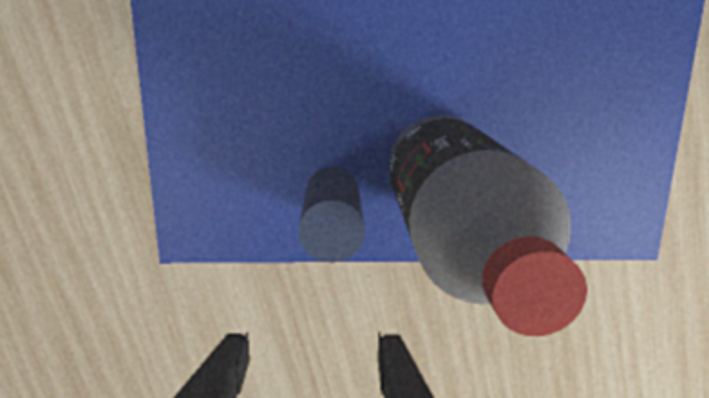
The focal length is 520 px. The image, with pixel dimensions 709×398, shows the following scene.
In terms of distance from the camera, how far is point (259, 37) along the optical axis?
299mm

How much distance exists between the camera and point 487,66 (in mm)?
309

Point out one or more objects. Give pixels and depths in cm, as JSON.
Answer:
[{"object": "bottle", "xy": [487, 225], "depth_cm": 18.7}, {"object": "cylinder", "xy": [331, 216], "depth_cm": 26.1}]

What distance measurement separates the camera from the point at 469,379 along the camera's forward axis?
14.90 inches

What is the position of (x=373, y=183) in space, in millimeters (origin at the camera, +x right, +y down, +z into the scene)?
(11, -10, 329)

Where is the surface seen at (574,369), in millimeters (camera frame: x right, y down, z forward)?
(157, 122, 379)

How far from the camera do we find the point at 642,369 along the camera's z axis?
38.1 centimetres

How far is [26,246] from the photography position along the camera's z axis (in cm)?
33.5

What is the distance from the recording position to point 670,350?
37.7 centimetres

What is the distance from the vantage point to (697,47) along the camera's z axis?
31.2cm

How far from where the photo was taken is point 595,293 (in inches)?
14.20
